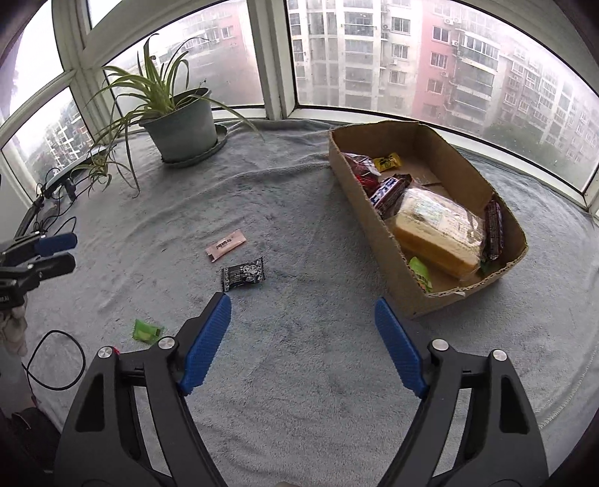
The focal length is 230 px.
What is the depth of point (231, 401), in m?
0.158
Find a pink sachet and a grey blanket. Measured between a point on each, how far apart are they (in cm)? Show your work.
Pink sachet: pixel (236, 239), depth ≈ 26.3 cm
Grey blanket: pixel (302, 398), depth ≈ 15.9 cm
Difference in the image plane ≈ 15.3 cm
Depth difference = 26.3 - 15.9 = 10.4 cm
Distance = √(difference in the image plane² + depth difference²) = √(15.3² + 10.4²) = 18.5 cm
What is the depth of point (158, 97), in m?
0.286
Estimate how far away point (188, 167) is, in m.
0.377
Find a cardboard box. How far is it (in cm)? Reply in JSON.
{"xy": [433, 163], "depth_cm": 30.0}
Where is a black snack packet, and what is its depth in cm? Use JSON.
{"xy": [250, 272], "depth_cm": 22.8}
